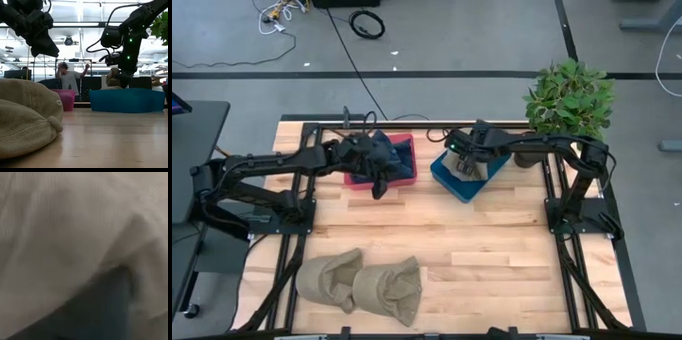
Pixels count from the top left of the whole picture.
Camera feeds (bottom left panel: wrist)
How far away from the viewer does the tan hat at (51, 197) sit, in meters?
around 0.092 meters
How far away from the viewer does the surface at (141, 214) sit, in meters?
around 0.094 meters
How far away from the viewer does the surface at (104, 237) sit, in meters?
around 0.096 meters
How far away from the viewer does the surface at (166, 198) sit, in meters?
around 0.100 meters
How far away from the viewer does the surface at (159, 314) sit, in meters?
around 0.108 meters
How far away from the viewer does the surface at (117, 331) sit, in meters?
around 0.088 meters
